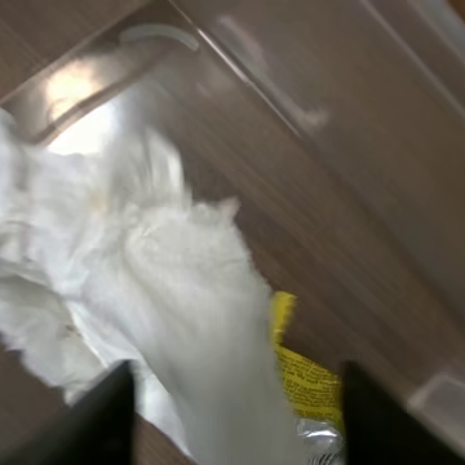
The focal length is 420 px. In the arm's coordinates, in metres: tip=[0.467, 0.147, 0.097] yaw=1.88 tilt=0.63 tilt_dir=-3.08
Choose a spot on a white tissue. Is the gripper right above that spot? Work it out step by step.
White tissue: pixel (91, 265)
Spot straight below the gripper: (211, 350)
Gap right in the picture ≈ -0.048 m
Gap up in the picture ≈ 0.031 m
Picture right, in the arm's axes = (cos(yaw), sin(yaw)) = (cos(1.88), sin(1.88)) = (-0.304, 0.953)
Picture up, in the arm's axes = (-sin(yaw), cos(yaw)) = (-0.953, -0.304)
Move = gap right × picture right + gap up × picture up = -0.048 × (-0.304, 0.953) + 0.031 × (-0.953, -0.304) = (-0.015, -0.055) m
New position = tip + move = (0.467, 0.147) + (-0.015, -0.055) = (0.452, 0.092) m
Length of the move = √((-0.015)² + (-0.055)²) = 0.057 m
Lined up (within 0.02 m)? 0.057 ≥ 0.02, so no
